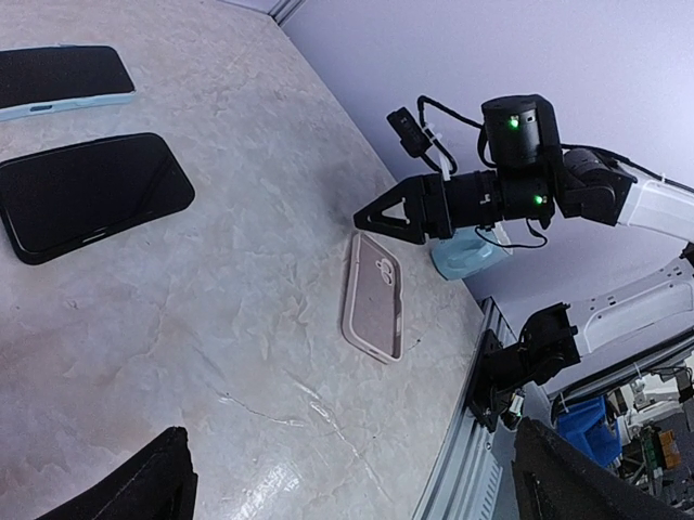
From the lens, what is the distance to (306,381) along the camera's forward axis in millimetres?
293

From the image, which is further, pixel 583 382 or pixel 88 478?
pixel 583 382

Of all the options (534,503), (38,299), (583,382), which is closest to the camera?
(534,503)

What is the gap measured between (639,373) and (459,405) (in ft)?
1.560

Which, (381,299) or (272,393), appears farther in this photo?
(381,299)

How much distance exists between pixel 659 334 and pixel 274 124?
2.592ft

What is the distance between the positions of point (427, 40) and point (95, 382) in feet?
2.315

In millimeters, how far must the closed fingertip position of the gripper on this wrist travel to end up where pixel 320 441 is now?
200

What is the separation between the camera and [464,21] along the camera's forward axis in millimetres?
572

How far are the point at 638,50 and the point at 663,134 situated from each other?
0.496ft

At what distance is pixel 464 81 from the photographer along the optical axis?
61.2 cm

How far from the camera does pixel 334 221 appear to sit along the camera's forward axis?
43.8 cm

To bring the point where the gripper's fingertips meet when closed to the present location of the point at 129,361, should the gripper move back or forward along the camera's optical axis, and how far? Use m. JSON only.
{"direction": "forward", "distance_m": 0.103}

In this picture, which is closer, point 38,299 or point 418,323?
point 38,299

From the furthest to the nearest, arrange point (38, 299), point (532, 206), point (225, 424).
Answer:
point (532, 206) > point (225, 424) > point (38, 299)

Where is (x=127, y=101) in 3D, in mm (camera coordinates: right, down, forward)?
(-196, -142, 282)

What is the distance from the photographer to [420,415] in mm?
380

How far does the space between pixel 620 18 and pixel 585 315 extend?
1.661 ft

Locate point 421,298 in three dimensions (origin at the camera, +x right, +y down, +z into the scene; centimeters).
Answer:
(9.8, 5.1, 50.6)

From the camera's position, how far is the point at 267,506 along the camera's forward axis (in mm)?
212

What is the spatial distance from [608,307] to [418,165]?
420 mm

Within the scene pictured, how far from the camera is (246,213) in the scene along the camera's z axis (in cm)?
33.8

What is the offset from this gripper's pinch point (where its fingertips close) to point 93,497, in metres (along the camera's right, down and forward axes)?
(-0.053, -0.003, -0.039)

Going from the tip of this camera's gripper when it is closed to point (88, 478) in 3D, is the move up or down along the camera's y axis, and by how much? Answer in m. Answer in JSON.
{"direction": "down", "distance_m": 0.063}

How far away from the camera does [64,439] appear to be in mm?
146

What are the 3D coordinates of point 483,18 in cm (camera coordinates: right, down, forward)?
(23.9, -42.8, 55.6)

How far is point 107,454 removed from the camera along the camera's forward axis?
0.160m
